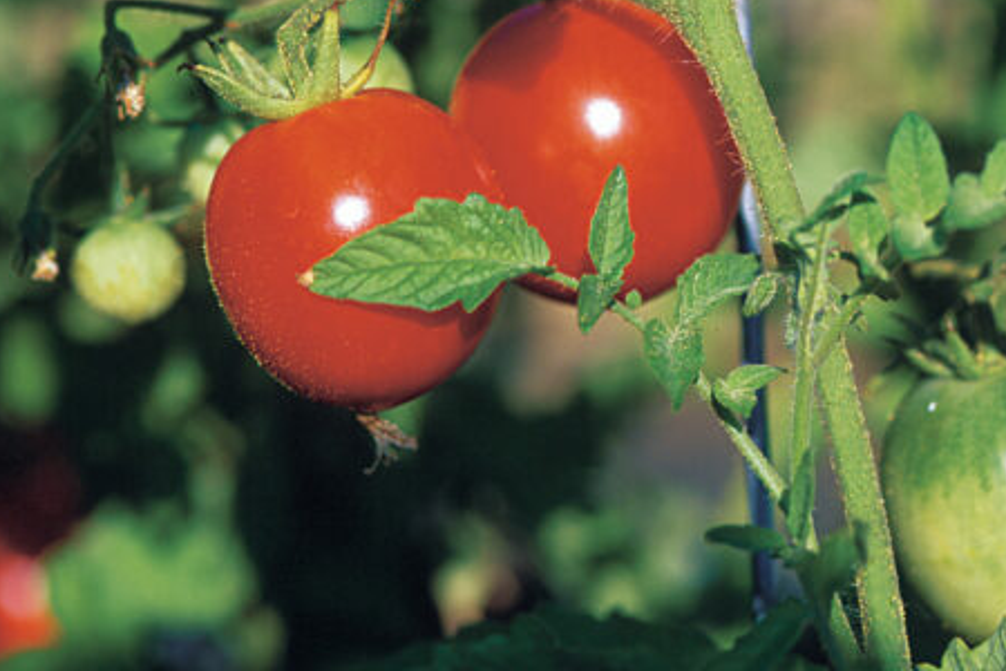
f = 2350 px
For the green leaf at [434, 256], the width is two centimetres.
For the ripe red tomato at [314, 220], the width is six centimetres.
Lengthwise, the green leaf at [434, 256] comes in at around four centimetres.
